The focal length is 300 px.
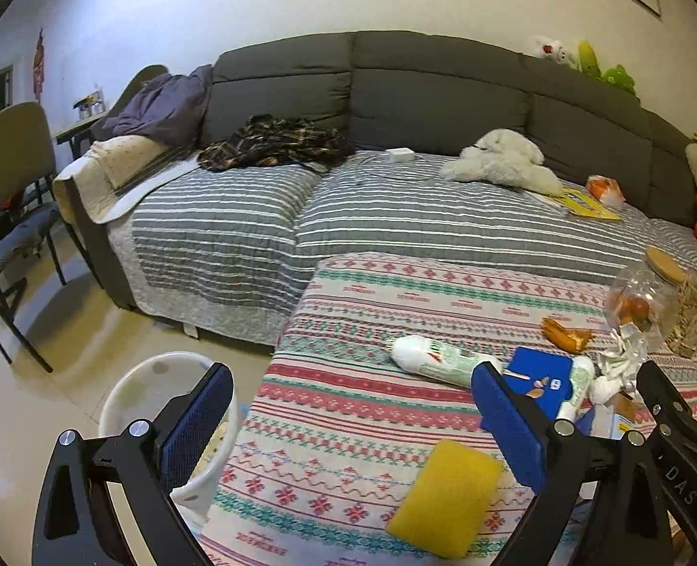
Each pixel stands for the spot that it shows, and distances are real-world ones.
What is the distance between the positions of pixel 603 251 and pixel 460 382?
1.324ft

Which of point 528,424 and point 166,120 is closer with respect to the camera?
point 528,424

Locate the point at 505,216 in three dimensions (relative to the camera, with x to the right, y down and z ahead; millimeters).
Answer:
(266, -114, 445)

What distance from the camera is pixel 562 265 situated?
15.71 inches

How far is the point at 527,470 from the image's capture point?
59 mm

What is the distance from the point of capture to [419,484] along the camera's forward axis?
0.173m

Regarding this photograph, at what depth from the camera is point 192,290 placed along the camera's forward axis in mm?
604

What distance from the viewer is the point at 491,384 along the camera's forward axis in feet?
0.302

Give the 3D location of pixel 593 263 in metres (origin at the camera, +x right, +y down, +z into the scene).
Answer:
(0.425, -0.035, 0.386)

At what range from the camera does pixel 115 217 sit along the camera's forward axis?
1.776 feet

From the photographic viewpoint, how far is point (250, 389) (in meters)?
0.621

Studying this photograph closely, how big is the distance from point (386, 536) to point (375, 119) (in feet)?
3.102

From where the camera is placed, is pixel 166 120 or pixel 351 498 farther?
pixel 166 120

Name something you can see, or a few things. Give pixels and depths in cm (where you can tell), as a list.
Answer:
- chair (9, 159)
- yellow sponge (445, 495): 16.3 cm
- white bin (136, 393): 29.3 cm

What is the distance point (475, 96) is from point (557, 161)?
33.2 centimetres

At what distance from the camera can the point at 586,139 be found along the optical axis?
0.661 m

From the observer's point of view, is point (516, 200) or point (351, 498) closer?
point (351, 498)

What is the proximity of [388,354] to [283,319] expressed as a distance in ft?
1.071
